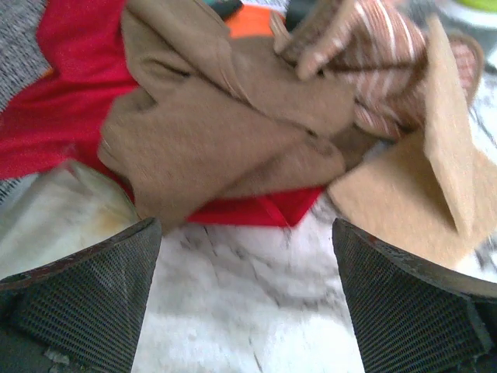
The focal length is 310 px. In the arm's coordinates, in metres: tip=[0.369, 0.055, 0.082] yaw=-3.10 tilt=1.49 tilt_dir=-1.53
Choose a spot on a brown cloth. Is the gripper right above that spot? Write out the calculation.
Brown cloth: at (221, 120)
Spot straight below the gripper: (235, 277)
Gap right in the picture ≈ -0.011 m
Gap up in the picture ≈ 0.088 m
Picture right, in the arm's axes = (cos(yaw), sin(yaw)) = (cos(-3.10), sin(-3.10)) = (-0.999, -0.042)
Picture up, in the arm's axes = (-sin(yaw), cos(yaw)) = (0.042, -0.999)
Move = gap right · picture right + gap up · picture up = -0.011 · (-0.999, -0.042) + 0.088 · (0.042, -0.999) = (0.015, -0.087) m
Goal = tip + move = (0.369, 0.055) + (0.015, -0.087) = (0.384, -0.032) m
Length of the move = √(0.015² + (-0.087)²) = 0.088 m
Lined up (within 0.02 m)? 0.088 ≥ 0.02, so no
